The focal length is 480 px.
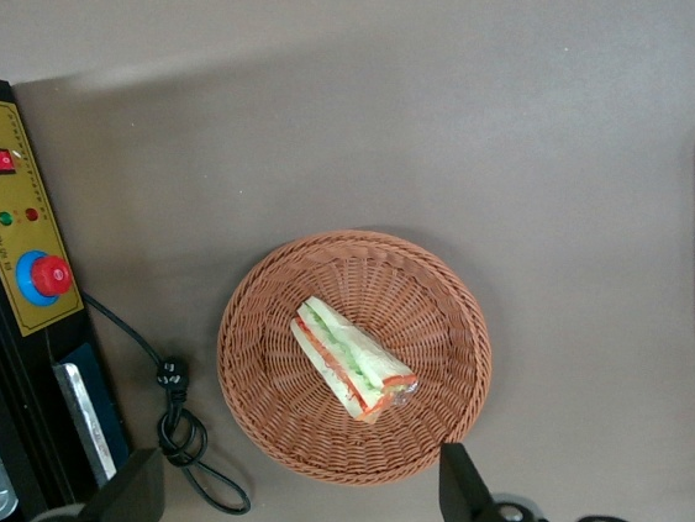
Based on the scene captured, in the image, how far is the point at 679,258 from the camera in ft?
1.656

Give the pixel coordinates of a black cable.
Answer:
(188, 446)

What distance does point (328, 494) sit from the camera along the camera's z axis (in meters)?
0.602

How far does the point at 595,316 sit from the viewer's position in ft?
1.724

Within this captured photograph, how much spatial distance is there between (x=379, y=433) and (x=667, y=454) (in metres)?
0.350

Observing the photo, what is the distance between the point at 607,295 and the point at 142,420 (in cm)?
57.5

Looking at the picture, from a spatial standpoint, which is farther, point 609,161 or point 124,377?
point 124,377

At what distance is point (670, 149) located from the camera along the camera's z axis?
483 millimetres

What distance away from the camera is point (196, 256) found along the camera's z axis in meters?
0.551

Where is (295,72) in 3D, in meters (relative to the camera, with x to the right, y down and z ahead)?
(-0.053, -0.195, 0.500)

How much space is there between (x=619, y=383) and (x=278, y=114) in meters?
0.491

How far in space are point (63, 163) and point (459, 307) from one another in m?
0.458

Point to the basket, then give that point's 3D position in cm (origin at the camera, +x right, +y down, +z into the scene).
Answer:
[279,404], at (-8.0, 16.9, 56.3)

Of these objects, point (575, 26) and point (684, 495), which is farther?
point (684, 495)

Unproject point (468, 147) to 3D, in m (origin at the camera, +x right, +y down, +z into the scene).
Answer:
(0.127, -0.119, 0.500)

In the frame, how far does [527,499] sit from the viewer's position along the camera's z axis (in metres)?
0.580

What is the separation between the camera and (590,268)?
1.690 feet

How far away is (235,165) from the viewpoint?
0.526 meters

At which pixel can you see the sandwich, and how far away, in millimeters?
[349,357], 463 millimeters

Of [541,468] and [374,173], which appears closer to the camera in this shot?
[374,173]
